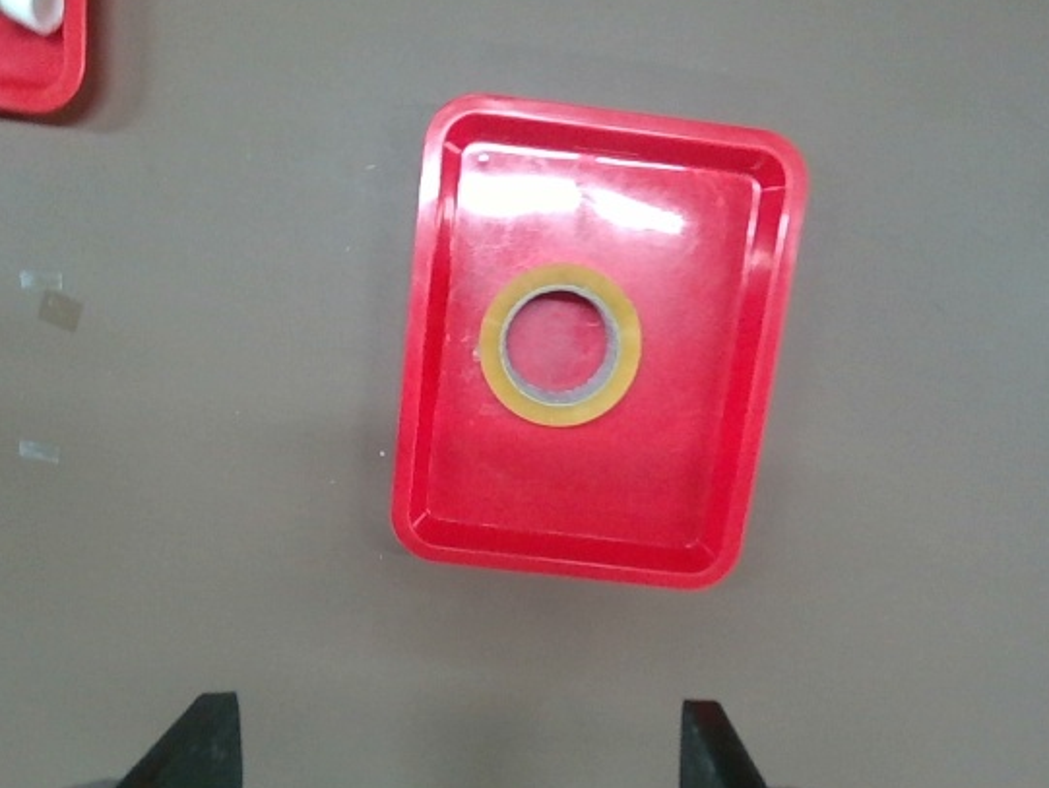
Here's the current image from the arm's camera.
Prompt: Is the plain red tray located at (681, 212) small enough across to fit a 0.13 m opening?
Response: nope

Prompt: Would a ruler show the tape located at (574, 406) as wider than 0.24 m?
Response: nope

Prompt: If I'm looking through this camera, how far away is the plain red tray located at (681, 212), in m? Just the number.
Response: 0.540

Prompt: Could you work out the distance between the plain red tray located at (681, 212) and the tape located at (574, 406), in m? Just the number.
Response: 0.160

